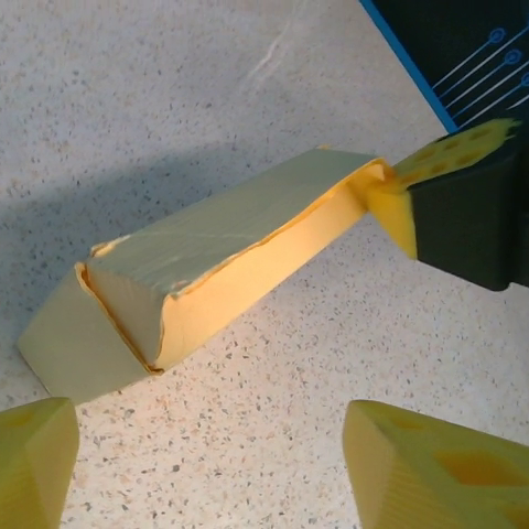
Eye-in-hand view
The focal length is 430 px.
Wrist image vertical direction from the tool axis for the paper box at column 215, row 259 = up
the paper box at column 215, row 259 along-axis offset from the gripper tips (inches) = 1.6
